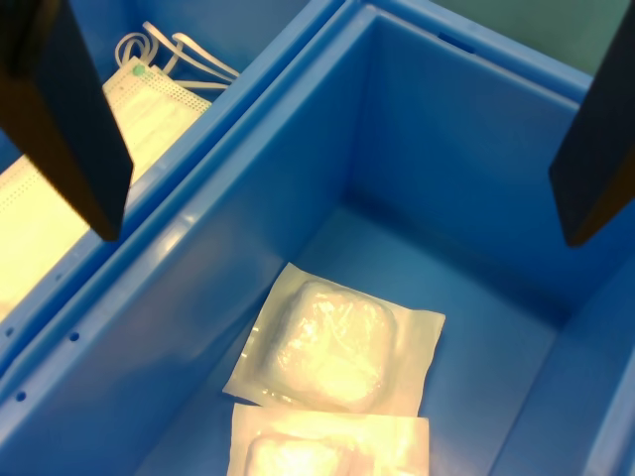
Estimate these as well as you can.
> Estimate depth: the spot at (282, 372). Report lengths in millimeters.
259
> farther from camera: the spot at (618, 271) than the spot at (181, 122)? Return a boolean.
false
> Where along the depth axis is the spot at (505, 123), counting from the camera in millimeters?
230
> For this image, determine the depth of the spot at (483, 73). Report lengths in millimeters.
218
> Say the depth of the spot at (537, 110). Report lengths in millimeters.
217
